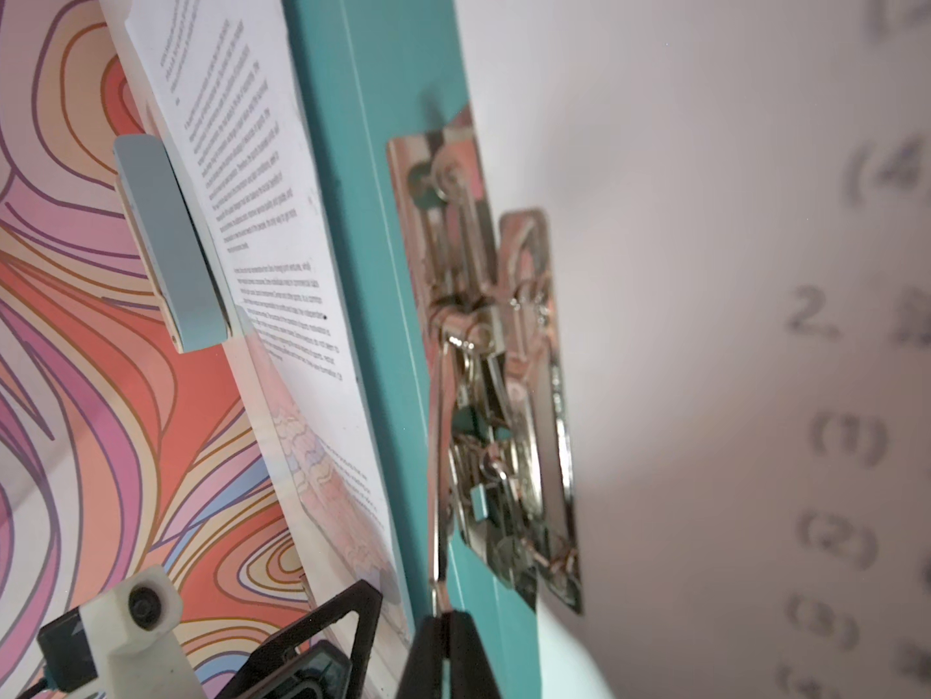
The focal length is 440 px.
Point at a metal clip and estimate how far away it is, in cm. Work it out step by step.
Pixel: (501, 464)
Endpoints: (461, 126), (507, 584)
Apparent size = √((507 − 461)² + (584 − 126)²) = 460 px
True size ≈ 8.8 cm
Distance from the camera = focal length × true size / apparent size = 440 × 8.8 / 460 = 8.4 cm
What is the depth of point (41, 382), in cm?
42.9
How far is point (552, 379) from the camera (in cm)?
6.8
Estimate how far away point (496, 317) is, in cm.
7.3
